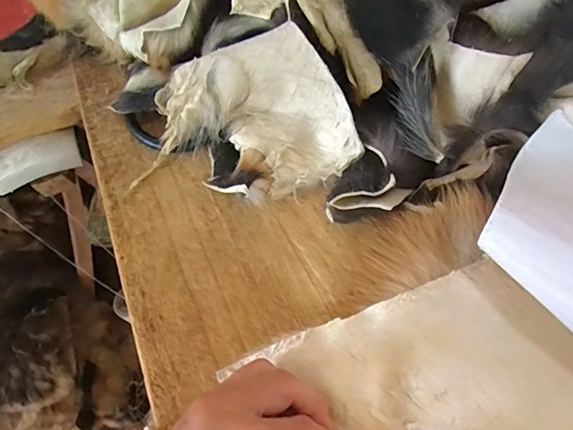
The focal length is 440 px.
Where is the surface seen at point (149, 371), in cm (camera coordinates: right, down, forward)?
(-8.8, 10.0, 28.3)

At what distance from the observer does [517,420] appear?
0.253 m

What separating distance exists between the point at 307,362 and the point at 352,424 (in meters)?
0.043

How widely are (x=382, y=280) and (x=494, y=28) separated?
0.208 metres

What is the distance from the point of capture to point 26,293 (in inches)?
42.92

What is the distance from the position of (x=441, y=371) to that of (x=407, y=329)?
3.1cm

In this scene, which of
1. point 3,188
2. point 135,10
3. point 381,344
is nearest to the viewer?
point 381,344

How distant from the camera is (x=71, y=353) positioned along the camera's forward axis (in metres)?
1.106

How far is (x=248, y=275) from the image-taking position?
1.045 ft

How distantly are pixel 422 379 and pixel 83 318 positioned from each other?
1.110 meters

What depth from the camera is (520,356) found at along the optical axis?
271 millimetres

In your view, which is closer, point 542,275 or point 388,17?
point 542,275

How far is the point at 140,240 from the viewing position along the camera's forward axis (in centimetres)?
33.6

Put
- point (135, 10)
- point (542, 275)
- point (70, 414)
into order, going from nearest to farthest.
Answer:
point (542, 275)
point (135, 10)
point (70, 414)

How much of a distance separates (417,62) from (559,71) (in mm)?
96

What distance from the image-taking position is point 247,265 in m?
0.323

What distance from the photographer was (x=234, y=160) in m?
0.361

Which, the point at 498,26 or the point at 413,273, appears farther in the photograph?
the point at 498,26

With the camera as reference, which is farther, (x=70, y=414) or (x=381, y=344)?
(x=70, y=414)

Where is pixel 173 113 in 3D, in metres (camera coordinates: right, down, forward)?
(-0.092, -0.083, 0.358)

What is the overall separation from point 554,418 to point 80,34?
47.9 centimetres

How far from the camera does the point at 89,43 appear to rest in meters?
0.426

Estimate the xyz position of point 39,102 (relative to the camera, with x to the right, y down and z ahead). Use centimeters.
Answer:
(-25.9, -11.8, 46.3)
